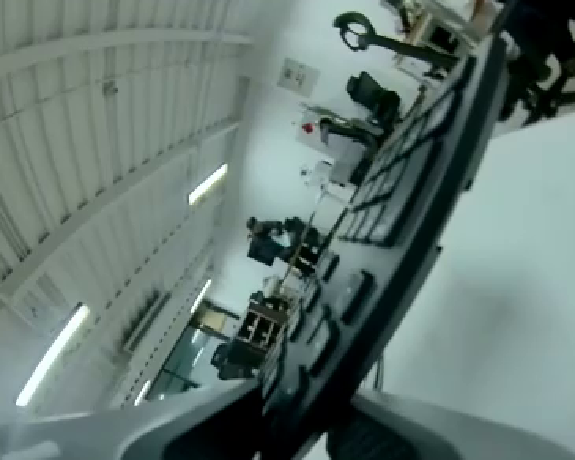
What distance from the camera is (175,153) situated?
308.2 centimetres

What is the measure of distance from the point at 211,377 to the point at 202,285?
2.115 m

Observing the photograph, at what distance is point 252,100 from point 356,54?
1.855 meters

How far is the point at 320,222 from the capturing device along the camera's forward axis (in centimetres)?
503.0

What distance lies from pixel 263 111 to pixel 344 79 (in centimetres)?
145.8

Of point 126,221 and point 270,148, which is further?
point 270,148

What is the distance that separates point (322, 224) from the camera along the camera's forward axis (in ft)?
16.488

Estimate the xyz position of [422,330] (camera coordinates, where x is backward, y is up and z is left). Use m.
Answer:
(-0.247, -0.117, -0.165)

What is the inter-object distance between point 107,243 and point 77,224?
773 mm

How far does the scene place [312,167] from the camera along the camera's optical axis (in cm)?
402.6

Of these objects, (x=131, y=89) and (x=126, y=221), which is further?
(x=126, y=221)

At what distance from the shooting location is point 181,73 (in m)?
2.568

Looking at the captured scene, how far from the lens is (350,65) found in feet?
10.283

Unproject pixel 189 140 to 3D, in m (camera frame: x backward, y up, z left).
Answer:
(-3.403, 1.352, 1.440)

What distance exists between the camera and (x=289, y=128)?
4.093 meters

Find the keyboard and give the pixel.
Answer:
(393, 248)

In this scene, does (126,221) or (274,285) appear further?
(274,285)

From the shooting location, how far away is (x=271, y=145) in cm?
440.7
